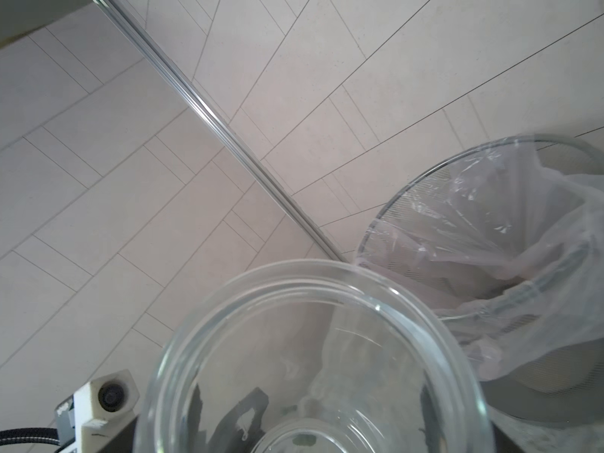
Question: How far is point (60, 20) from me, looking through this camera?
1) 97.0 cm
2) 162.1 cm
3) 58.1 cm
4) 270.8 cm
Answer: 3) 58.1 cm

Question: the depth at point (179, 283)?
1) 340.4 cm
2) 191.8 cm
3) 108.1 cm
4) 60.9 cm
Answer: 4) 60.9 cm

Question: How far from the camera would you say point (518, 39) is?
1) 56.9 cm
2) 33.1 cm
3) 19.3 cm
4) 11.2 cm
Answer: 2) 33.1 cm

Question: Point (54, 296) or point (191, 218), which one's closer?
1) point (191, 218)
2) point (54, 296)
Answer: 2) point (54, 296)

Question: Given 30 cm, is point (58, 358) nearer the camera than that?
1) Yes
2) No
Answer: 2) No

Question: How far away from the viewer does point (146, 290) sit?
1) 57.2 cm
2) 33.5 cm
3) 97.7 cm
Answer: 1) 57.2 cm

